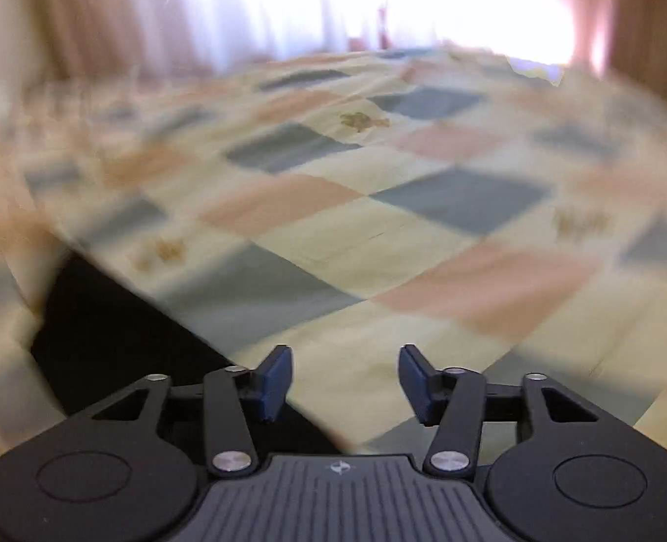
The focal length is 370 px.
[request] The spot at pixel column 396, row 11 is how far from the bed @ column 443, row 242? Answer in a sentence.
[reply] The distance is about 124.9 centimeters.
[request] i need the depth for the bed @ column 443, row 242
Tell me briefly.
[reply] 33.9 centimeters or so.
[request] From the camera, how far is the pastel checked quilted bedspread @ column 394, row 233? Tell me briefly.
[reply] Roughly 35.5 centimeters from the viewpoint.
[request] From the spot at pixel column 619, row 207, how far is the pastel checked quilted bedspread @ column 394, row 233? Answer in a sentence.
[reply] That's roughly 27.1 centimeters.
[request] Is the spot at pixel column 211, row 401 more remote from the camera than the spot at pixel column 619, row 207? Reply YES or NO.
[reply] NO
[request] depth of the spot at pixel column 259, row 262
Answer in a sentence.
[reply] I'd estimate 35.2 centimeters.
